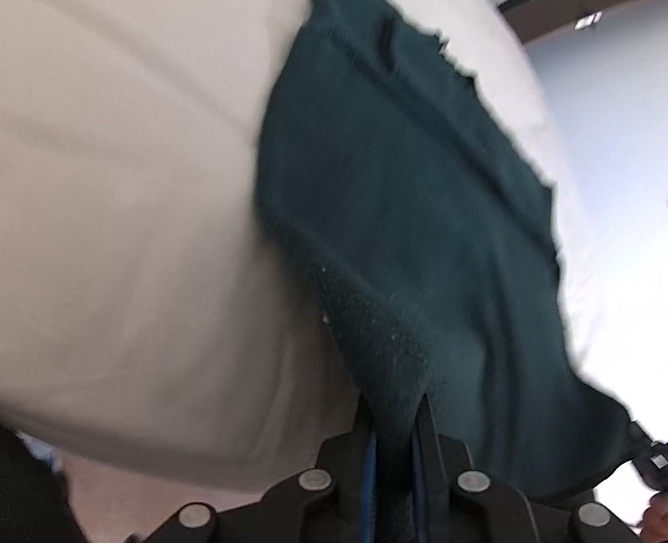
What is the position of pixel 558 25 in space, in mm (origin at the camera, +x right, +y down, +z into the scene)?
(1235, -1482, 1711)

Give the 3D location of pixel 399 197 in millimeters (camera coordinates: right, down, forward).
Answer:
(43, -49, 259)

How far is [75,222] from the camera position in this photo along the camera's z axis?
0.386 feet

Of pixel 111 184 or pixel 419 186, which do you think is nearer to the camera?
pixel 111 184

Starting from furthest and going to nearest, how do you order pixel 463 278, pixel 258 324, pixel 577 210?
pixel 577 210 > pixel 463 278 > pixel 258 324

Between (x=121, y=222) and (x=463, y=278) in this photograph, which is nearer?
(x=121, y=222)

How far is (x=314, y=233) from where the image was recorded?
191 millimetres

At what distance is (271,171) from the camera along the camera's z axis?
183mm

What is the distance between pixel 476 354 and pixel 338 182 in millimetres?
145

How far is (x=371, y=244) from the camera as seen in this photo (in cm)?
22.3

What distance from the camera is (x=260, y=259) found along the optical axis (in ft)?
0.55

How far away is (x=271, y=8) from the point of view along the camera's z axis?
8.98 inches

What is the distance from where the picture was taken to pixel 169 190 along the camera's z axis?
0.486 feet

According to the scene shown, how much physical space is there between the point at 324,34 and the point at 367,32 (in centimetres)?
7.1

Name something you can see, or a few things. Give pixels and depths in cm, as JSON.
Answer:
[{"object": "white bed", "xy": [70, 146], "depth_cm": 12.2}]

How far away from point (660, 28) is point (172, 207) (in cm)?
253.6

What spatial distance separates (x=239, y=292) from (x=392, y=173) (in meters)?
0.15

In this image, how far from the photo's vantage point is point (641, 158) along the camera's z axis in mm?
1333
